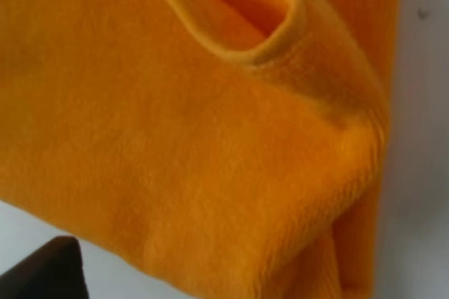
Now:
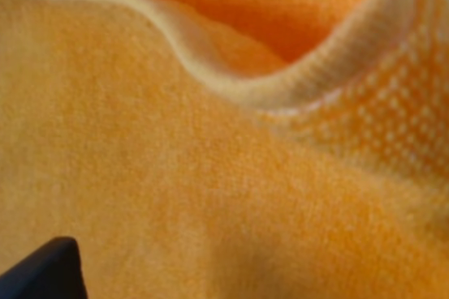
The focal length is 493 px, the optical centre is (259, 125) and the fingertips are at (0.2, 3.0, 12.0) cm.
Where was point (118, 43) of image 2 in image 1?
out of view
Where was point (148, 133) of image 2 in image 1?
[141, 50]
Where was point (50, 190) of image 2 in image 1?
[56, 85]
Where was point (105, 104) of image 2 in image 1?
[108, 25]
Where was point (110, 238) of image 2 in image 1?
[103, 124]
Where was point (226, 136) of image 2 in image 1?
[204, 57]
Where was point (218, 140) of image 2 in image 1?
[197, 60]
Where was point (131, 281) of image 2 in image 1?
[119, 155]
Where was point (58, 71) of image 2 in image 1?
out of view
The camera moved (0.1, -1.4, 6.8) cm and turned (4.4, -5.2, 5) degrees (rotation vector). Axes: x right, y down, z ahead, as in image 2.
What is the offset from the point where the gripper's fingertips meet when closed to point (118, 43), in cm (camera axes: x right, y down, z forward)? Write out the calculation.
Match in image 1: out of view, so can't triangulate
Estimated depth ≈ 15.3 cm
Right of the camera = (x − centre x) × depth ÷ focal length = (118 − 259) × 15.3 ÷ 493 = -4.4 cm
Down from the camera = (y − centre y) × depth ÷ focal length = (43 − 125) × 15.3 ÷ 493 = -2.5 cm
Offset = (right, down, depth) − fingertips = (-4.4, -2.5, 15.3) − (0.2, 3.0, 12.0) = (-4.6, -5.5, 3.3) cm
If I closed now, would that point be between the fingertips? no
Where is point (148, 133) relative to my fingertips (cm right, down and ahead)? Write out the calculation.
Match in image 1: (141, 50)
Lens distortion: small
Corrected for the turn = (141, 50) rotated by (-4.4, 5.2, -5) degrees = (184, 98)
Parallax in x = 184 − 148 = 36 px
Pixels from centre = 184 − 259 = -75 px
Depth = (focal length × move right − pixels from centre × move ahead) ÷ parallax = (493 × 0.1 − (-75) × 6.8) ÷ 36 = (49.3 − (-510)) ÷ 36 = 559.3 ÷ 36 = 15.5 cm
Right of the camera = (x − centre x) × depth ÷ focal length = (148 − 259) × 15.5 ÷ 493 = -3.5 cm
Down from the camera = (y − centre y) × depth ÷ focal length = (133 − 125) × 15.5 ÷ 493 = 0.3 cm
Offset = (right, down, depth) − fingertips = (-3.5, 0.3, 15.5) − (0.2, 3.0, 12.0) = (-3.7, -2.7, 3.5) cm
If I closed now, would that point be between the fingertips? no
